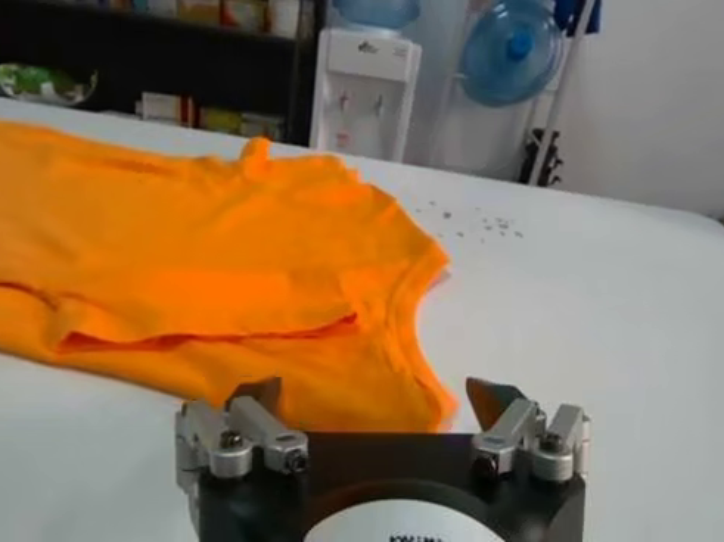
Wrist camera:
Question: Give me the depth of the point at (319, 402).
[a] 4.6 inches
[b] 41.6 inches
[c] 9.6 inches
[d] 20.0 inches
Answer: c

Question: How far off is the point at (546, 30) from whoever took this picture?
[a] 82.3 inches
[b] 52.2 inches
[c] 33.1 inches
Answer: b

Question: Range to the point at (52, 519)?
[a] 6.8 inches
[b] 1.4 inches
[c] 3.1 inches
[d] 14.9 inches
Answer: a

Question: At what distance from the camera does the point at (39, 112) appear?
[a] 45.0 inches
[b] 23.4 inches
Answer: b

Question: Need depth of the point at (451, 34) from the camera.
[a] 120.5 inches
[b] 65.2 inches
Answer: b

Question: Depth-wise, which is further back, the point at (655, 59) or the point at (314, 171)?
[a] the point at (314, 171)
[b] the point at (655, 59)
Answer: b

